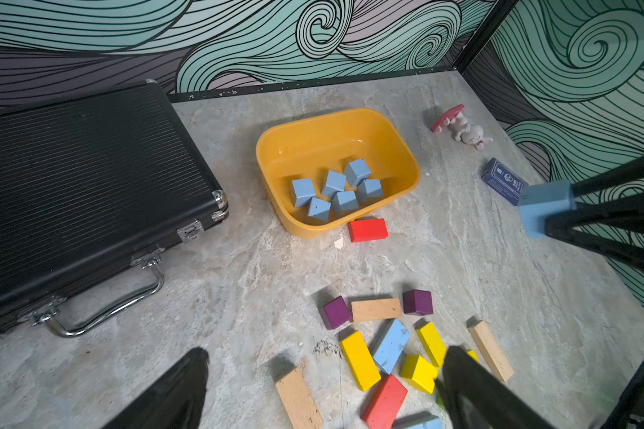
To extend this photo's scene beyond the gripper, continuing away from the blue building block located at x=544, y=199, should I add canvas on the right or left edge?
left
If the blue building block located at x=544, y=199 were shoved to the left across the picture, would it head toward the middle or the edge?
the middle
